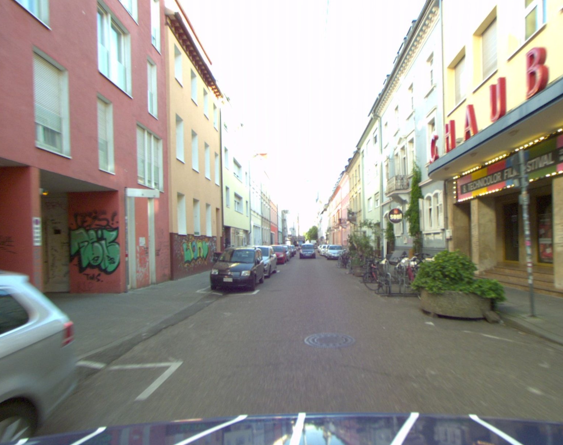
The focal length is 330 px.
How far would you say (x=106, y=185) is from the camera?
32.5 ft

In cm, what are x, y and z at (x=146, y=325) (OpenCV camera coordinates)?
(-295, 228, 743)

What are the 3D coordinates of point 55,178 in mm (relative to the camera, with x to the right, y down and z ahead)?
(-5089, -961, 8033)

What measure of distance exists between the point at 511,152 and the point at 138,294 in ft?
39.7

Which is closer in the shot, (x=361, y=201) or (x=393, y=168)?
(x=393, y=168)

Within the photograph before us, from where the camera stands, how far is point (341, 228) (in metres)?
60.8

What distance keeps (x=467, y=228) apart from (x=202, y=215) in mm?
12658

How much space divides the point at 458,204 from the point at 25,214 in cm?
1348

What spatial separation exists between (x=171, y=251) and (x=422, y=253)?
12509mm

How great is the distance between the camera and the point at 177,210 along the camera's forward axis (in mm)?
15316

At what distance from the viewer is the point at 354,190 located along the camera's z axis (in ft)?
145

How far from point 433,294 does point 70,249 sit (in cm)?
1017

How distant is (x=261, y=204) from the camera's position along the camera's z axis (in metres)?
42.8

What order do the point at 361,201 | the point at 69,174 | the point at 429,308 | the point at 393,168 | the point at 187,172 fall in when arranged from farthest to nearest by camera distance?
the point at 361,201 > the point at 393,168 > the point at 187,172 > the point at 69,174 > the point at 429,308

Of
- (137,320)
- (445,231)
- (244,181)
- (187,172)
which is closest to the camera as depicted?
(137,320)

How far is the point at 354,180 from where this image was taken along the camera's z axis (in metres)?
44.0

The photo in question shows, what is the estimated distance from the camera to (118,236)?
10.4 meters

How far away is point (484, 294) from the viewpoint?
6.22 m

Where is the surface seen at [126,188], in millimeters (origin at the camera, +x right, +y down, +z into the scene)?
(-4811, -1011, 10926)

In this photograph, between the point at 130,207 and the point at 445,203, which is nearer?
the point at 130,207

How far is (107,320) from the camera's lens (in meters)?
7.62

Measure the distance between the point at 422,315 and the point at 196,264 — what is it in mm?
12026

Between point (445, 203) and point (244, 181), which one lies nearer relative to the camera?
point (445, 203)
